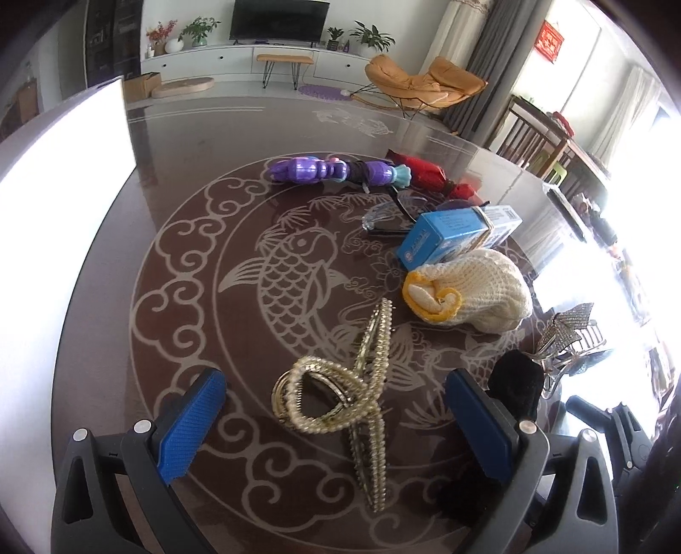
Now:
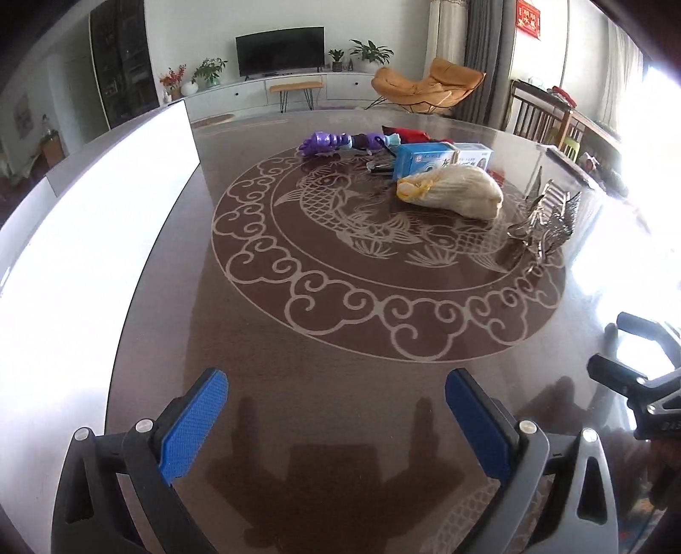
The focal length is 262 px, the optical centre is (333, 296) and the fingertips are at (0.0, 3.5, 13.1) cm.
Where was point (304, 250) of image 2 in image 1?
[264, 405]
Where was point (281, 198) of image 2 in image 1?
[230, 275]
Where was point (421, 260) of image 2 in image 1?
[420, 419]
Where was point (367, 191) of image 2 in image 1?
[360, 274]
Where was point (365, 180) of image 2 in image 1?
[358, 249]
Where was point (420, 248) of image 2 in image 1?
[422, 397]
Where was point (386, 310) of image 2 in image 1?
[367, 500]
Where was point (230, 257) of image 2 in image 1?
[159, 392]
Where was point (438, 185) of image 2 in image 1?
[468, 305]
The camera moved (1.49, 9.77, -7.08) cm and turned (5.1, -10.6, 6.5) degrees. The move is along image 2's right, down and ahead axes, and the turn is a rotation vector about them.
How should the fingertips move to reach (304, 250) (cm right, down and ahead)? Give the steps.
Match in image 1: (264, 405)
Lens distortion: small
Without the rotation = (264, 405) rotated by (-5.1, 10.6, -6.5) degrees = (326, 435)
Disparity in y = 435 - 250 = 185 px
Pixels from centre = 435 - 296 = 139 px
Depth = (focal length · move down - pixels from centre · move ahead) / disparity = (262 · 9.77 - 139 · (-7.08)) / 185 = (2559.74 - (-984.12)) / 185 = 3543.86 / 185 = 19.2 cm
Right of the camera = (x - centre x) · depth / focal length = (304 - 333) · 19.2 / 262 = -2.1 cm
Down from the camera = (y - centre y) · depth / focal length = (250 - 296) · 19.2 / 262 = -3.4 cm
From the fingertips = (right, down, depth) - fingertips = (-2.1, -3.4, 19.2) - (0.0, 3.5, 13.1) = (-2.1, -6.9, 6.1) cm
If I closed now, would that point be between the fingertips? no
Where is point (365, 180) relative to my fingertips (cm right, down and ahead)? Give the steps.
Match in image 1: (358, 249)
Lens distortion: too large to triangulate
Estimated depth ≈ 24.9 cm
Right of the camera ≈ 3.3 cm
Down from the camera ≈ -11.8 cm
From the fingertips = (right, down, depth) - fingertips = (3.3, -11.8, 24.9) - (0.0, 3.5, 13.1) = (3.3, -15.3, 11.8) cm
If I closed now, would that point be between the fingertips? no
